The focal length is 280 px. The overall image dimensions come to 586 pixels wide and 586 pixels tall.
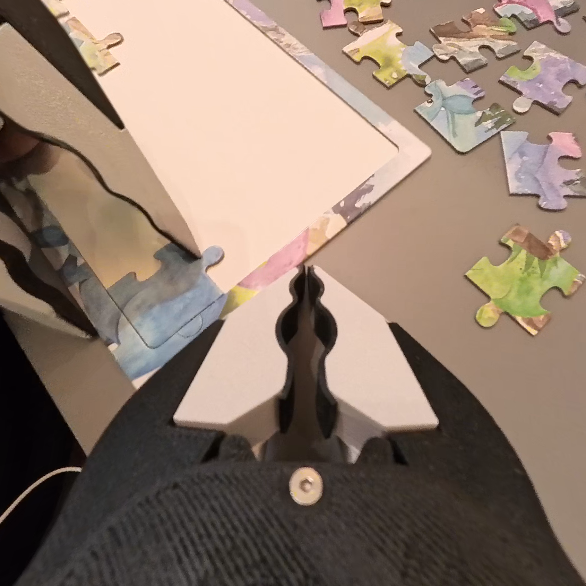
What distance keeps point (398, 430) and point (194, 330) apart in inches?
4.63

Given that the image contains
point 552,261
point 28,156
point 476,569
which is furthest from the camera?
point 28,156

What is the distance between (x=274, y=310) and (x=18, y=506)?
0.176 meters

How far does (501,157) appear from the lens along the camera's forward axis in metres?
0.167

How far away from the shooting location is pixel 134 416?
67 mm

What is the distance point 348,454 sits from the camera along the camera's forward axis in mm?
130

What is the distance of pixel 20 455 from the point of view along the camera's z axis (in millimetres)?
154

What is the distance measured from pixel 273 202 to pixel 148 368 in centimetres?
11.4

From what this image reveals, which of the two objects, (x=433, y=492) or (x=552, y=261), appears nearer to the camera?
(x=433, y=492)

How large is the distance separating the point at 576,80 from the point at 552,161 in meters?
0.070

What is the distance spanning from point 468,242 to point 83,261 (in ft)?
0.721

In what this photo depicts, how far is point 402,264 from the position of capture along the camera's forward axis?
153 millimetres

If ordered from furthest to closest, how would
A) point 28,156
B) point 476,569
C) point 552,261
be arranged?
point 28,156 → point 552,261 → point 476,569

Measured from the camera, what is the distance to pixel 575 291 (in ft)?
0.465

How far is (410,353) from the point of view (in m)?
0.080

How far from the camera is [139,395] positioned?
72mm

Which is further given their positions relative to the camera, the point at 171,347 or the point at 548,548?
the point at 171,347

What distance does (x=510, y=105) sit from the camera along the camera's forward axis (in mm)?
177

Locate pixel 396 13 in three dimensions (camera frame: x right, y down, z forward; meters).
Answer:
(0.078, -0.209, 0.205)

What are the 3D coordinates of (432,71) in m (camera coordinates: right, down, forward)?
(0.098, -0.153, 0.188)

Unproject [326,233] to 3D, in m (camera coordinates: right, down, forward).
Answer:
(0.020, -0.034, 0.161)

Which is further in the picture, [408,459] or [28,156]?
[28,156]

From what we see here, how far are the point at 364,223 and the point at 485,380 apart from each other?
0.104 metres
